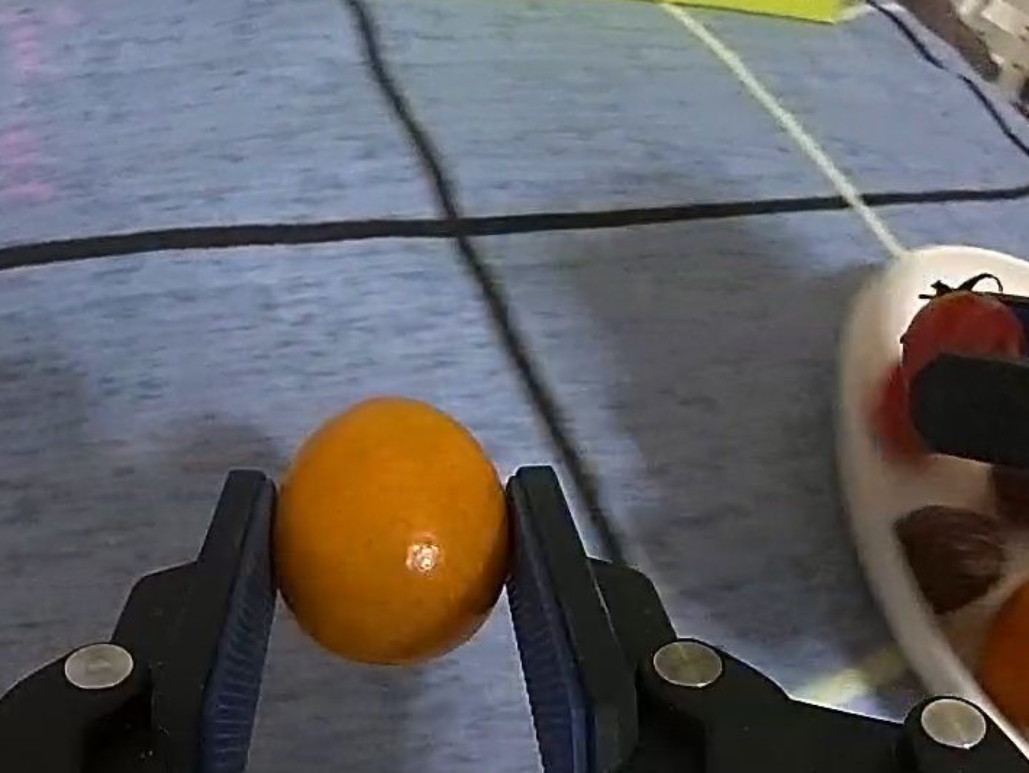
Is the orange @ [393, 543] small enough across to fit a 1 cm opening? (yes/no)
no
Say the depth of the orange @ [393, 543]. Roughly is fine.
10 cm from the camera.
